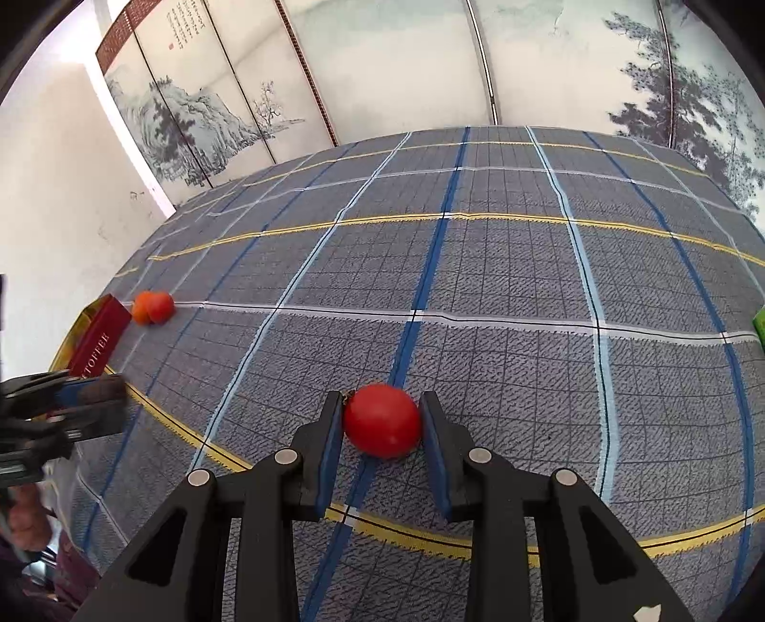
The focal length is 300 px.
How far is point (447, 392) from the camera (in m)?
0.134
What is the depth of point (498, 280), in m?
0.171
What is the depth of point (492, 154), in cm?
30.7
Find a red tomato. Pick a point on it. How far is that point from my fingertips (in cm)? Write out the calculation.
Where the fingertips would meet: at (383, 406), depth ≈ 12.9 cm
Red tomato: at (383, 421), depth ≈ 10.5 cm
Ahead = object depth − fingertip depth = 10.5 − 12.9 = -2.4 cm
Right of the fingertips ≈ 0.0 cm
Down from the fingertips ≈ -0.1 cm
Total distance = √(ahead² + right² + down²) = √((-2.4)² + 0.0² + (-0.1)²) = 2.4 cm
